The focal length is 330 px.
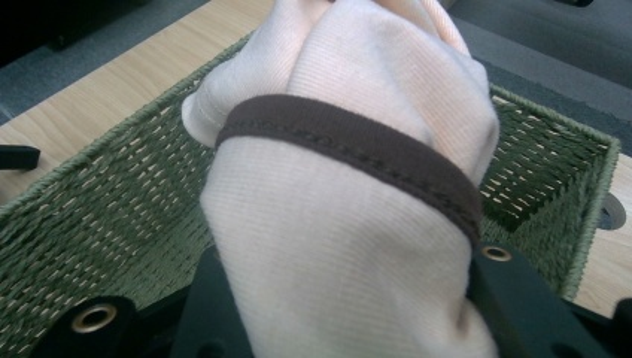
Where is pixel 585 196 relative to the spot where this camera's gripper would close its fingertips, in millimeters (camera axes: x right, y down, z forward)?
(154, 4, 81)

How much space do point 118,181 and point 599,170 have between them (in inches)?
12.00

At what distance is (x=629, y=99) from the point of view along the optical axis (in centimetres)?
124.9

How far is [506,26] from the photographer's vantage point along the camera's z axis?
147.2 centimetres

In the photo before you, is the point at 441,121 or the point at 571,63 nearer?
the point at 441,121

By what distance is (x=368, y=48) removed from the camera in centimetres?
6.1

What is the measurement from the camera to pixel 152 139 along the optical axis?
221mm

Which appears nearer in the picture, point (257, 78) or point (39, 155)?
point (257, 78)

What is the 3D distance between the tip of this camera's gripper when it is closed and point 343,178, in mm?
59

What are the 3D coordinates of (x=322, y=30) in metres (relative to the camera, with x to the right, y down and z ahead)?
(0.001, -0.028, 0.061)

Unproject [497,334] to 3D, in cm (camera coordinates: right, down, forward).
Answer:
(3.6, 3.1, 6.3)

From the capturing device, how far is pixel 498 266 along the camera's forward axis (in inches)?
2.95

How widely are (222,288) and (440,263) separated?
1.75 inches

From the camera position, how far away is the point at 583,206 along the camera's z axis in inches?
7.37

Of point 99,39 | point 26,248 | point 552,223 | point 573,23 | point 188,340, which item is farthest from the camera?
point 573,23

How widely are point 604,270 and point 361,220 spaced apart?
34.1 cm

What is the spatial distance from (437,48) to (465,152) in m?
0.022

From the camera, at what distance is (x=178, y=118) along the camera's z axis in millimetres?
229

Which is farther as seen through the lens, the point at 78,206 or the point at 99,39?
the point at 99,39

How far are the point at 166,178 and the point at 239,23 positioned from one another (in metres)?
0.287

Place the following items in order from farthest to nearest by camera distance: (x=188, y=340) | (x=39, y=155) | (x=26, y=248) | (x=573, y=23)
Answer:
(x=573, y=23) > (x=39, y=155) > (x=26, y=248) > (x=188, y=340)

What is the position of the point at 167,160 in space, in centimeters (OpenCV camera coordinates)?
(-11.1, -1.4, 24.3)

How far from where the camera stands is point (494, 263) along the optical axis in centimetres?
7.6

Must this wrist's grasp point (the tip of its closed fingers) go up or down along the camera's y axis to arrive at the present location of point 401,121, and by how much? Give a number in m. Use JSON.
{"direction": "up", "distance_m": 0.017}

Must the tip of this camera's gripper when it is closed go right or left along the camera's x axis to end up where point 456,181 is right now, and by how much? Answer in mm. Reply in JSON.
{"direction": "right", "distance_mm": 17}

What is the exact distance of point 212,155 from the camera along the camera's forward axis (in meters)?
0.288
